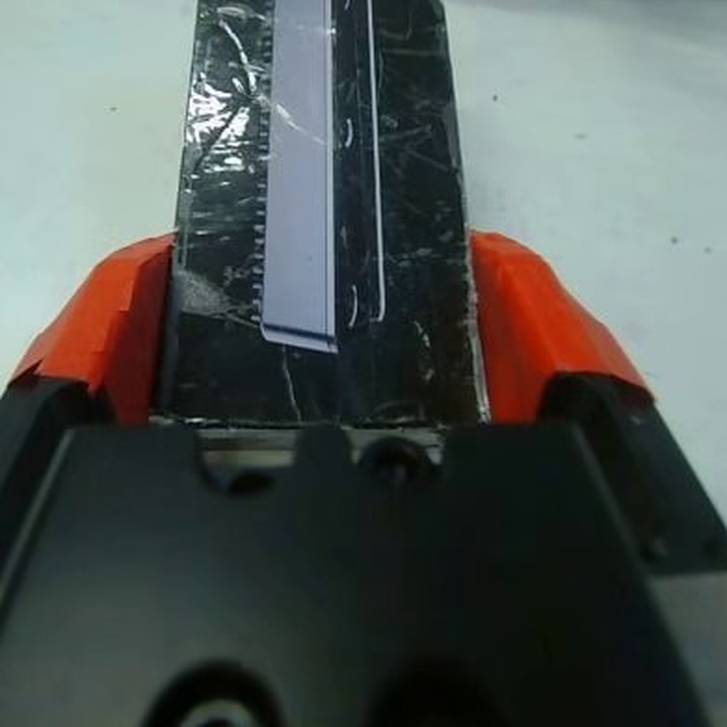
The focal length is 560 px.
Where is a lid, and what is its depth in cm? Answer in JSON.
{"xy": [315, 188], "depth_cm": 11.5}
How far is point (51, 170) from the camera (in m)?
0.15
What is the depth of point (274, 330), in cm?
10.3
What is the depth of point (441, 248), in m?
0.11
